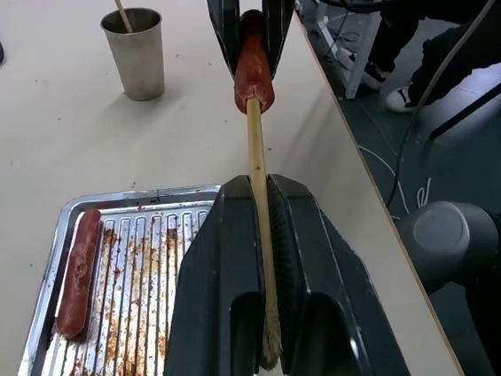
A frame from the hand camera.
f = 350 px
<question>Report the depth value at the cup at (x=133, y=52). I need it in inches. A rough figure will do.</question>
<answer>~15 inches</answer>
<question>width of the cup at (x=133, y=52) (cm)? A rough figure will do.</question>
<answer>~5 centimeters</answer>
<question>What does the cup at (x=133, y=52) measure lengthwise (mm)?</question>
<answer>~104 millimeters</answer>
